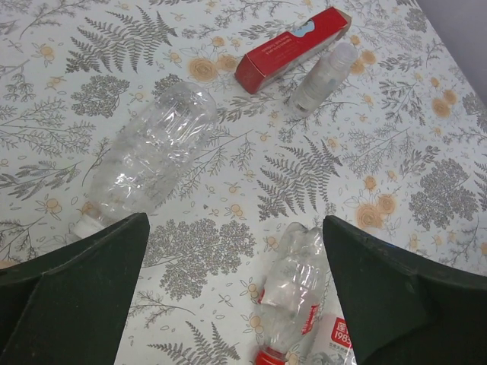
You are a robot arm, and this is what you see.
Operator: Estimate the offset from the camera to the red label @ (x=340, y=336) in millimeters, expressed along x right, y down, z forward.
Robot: 106, 155, 304
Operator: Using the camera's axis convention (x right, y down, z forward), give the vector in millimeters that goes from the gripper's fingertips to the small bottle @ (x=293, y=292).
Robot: 60, 94, 161
